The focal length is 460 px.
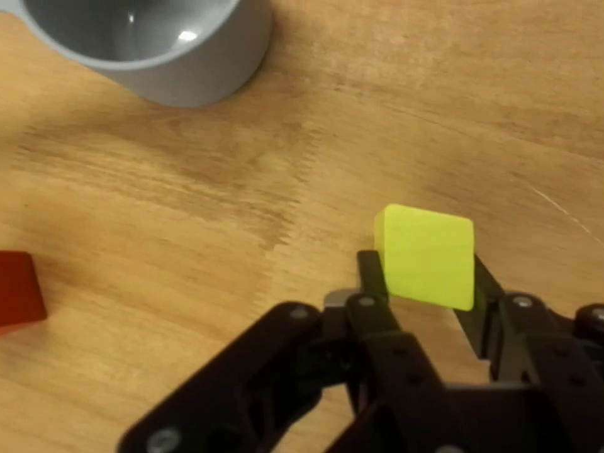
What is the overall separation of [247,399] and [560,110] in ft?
0.575

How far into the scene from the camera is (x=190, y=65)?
16.2cm

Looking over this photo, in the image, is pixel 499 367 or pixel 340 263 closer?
pixel 499 367

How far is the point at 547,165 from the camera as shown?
0.188 metres

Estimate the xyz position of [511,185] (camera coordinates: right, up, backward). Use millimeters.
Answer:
(89, 17, -190)

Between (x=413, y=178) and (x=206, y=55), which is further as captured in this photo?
(x=413, y=178)

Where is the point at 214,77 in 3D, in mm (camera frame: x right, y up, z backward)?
(-33, 57, -181)

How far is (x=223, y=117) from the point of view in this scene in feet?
0.691

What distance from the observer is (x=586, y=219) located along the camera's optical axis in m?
0.184

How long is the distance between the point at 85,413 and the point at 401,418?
18.1cm

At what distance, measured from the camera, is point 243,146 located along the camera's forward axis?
20.8 cm

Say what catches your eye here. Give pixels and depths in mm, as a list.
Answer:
- yellow block [429,257]: 142 mm
- cup [199,78]: 177 mm

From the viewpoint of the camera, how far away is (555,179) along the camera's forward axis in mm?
187

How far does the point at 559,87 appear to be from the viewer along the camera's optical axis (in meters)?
0.190

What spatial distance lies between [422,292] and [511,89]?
0.108 metres

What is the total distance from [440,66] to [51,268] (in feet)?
0.640

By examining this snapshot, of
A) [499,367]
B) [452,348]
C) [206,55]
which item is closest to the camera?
[499,367]

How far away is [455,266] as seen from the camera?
0.465 ft
